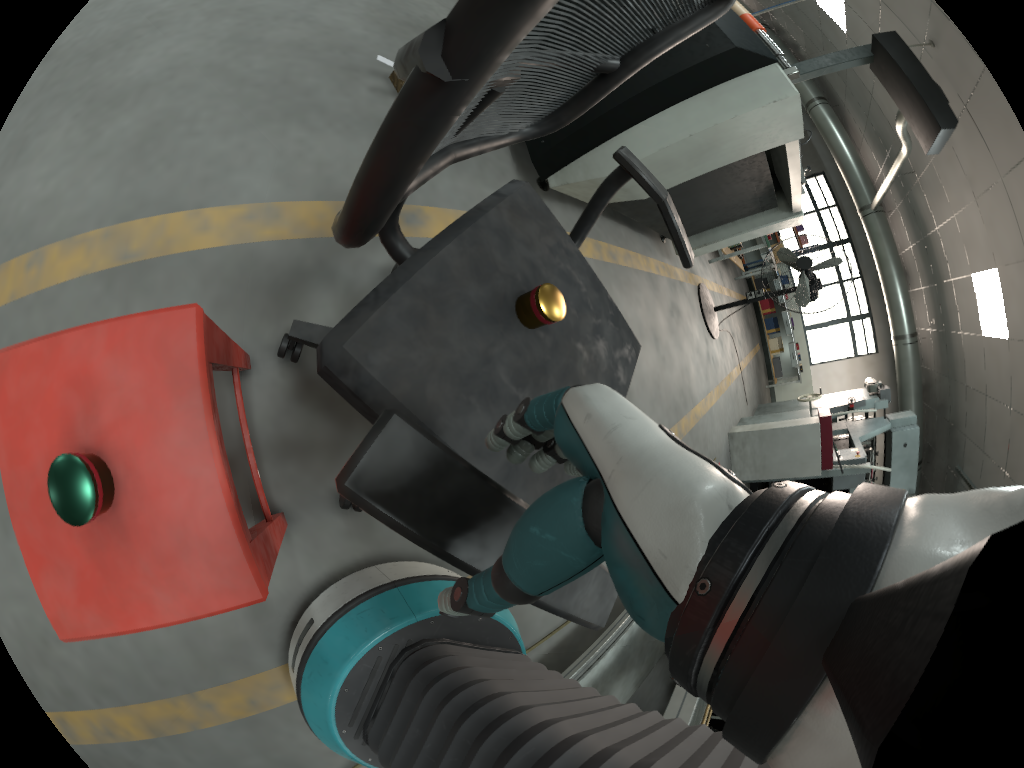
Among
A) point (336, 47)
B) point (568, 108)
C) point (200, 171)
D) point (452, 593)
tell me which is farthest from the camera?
point (336, 47)

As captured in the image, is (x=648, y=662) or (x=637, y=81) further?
(x=648, y=662)

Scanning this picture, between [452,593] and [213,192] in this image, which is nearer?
[452,593]

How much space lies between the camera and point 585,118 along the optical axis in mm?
936

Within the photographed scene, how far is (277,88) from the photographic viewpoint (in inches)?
23.63

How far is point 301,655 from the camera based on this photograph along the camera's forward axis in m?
0.411

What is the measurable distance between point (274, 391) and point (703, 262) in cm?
390.0

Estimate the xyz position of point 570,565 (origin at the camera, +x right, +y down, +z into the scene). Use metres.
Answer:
(0.017, 0.054, 0.092)

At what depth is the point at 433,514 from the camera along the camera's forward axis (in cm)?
16.5

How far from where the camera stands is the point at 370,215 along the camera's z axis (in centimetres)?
17.1

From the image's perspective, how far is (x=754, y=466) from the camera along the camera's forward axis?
2633 millimetres

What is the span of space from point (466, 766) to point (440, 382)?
0.509 m

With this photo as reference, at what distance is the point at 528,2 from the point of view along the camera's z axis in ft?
0.212

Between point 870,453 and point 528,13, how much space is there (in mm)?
4453

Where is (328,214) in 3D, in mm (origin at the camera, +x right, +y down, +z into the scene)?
(-476, -439, 730)

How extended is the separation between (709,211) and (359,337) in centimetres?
210.6

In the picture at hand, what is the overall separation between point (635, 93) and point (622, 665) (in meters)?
2.024

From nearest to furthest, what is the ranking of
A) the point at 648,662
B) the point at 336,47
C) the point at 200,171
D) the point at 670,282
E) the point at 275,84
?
the point at 200,171
the point at 275,84
the point at 336,47
the point at 648,662
the point at 670,282

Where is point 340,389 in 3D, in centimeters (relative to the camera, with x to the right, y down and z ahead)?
(-18.5, 0.6, 33.9)

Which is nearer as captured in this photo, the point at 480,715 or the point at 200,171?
the point at 480,715

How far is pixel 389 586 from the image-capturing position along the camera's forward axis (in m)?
0.549

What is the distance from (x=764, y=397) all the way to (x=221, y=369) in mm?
7115

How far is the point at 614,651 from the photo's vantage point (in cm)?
93.3
